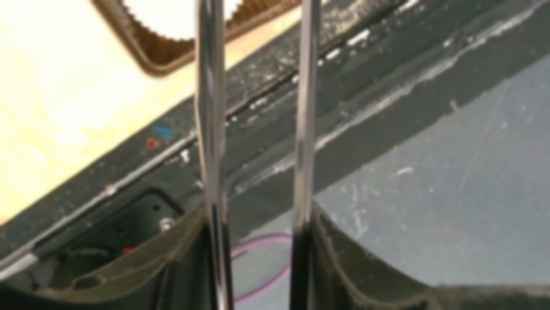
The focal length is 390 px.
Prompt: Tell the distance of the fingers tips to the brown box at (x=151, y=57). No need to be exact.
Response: 129 millimeters away.

